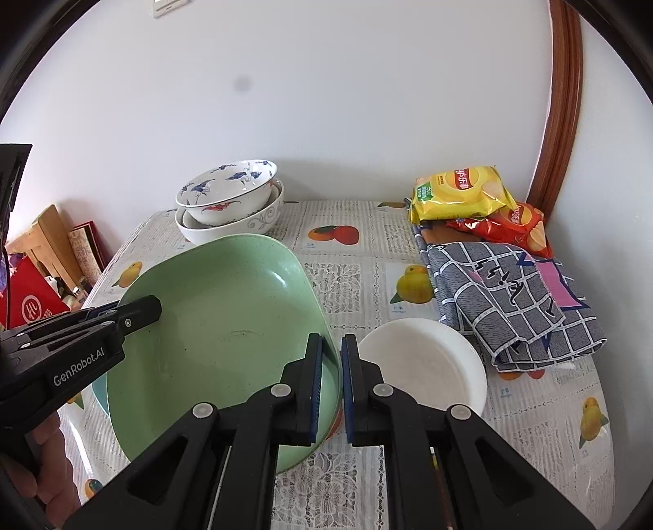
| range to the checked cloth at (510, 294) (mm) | 275 |
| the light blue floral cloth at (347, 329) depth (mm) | Not visible. |
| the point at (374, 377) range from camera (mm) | 88 |
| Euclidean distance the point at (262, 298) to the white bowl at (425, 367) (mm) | 166 |
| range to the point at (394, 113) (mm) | 389 |
